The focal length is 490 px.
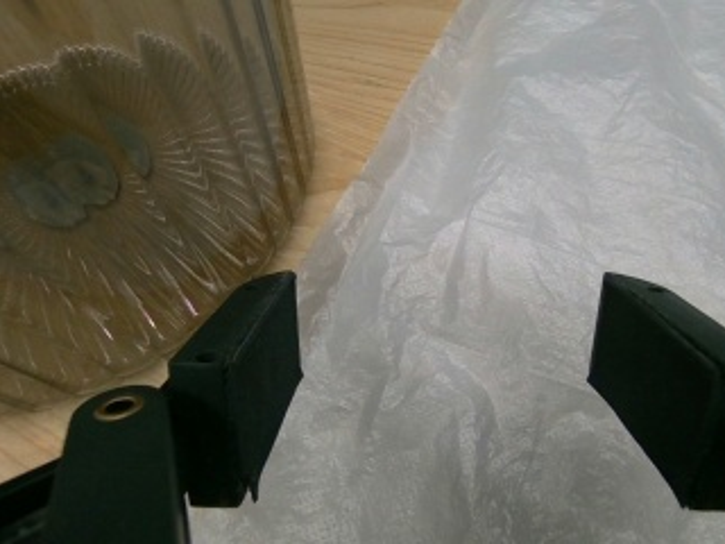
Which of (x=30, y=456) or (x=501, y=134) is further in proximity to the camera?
(x=501, y=134)

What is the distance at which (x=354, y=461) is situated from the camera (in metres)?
0.12

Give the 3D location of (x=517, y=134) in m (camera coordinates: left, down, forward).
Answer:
(-0.055, -0.049, 0.171)

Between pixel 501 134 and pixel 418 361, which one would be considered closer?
pixel 418 361

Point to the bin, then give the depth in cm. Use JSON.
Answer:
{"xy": [96, 193], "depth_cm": 10.7}

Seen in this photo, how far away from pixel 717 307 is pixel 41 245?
0.548 ft

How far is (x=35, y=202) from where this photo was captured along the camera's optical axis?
0.327ft

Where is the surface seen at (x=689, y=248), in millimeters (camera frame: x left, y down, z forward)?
(-98, -7, 139)

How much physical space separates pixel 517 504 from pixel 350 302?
0.07 meters

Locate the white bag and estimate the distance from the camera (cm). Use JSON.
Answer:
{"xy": [558, 227], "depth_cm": 14.9}

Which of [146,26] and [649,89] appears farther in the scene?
[649,89]

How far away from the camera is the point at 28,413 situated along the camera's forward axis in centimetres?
14.2

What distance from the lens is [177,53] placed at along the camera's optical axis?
0.335 feet

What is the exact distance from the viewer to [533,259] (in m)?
0.14

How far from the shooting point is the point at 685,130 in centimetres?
16.3

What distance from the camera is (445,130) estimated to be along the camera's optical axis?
17.7 centimetres

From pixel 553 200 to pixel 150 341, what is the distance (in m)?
0.13

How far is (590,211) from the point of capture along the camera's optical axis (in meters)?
0.15
